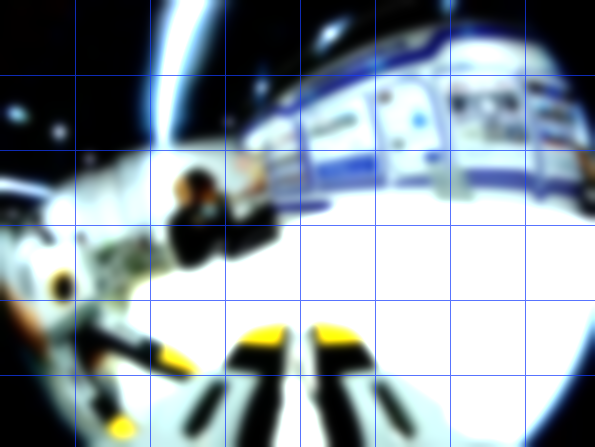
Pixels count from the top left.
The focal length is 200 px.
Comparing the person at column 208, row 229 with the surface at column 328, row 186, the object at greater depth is the surface at column 328, row 186.
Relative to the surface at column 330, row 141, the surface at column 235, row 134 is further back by 195 centimeters.
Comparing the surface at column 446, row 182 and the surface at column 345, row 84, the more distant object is the surface at column 345, row 84.
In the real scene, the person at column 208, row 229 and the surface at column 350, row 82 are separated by 236 centimeters, point to point.
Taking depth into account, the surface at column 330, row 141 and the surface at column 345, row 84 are 84 centimeters apart.
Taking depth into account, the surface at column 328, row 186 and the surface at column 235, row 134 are 322 centimeters apart.
